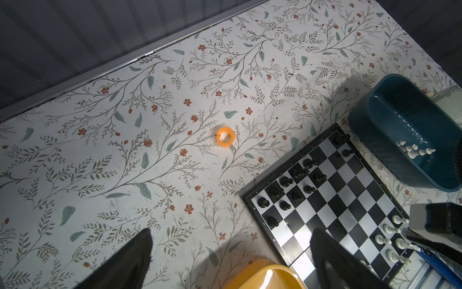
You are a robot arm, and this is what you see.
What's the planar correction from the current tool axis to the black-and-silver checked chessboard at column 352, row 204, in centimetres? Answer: Move the gripper 25.6 centimetres to the right and 16.8 centimetres down.
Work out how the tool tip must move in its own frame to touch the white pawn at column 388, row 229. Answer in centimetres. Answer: The TCP reaches the white pawn at column 388, row 229 after a tool-frame translation of 32.1 centimetres to the right, 20.2 centimetres down and 15.5 centimetres forward.
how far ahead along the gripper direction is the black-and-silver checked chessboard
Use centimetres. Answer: Around 18.6 centimetres forward.
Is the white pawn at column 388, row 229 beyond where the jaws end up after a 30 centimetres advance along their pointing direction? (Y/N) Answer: N
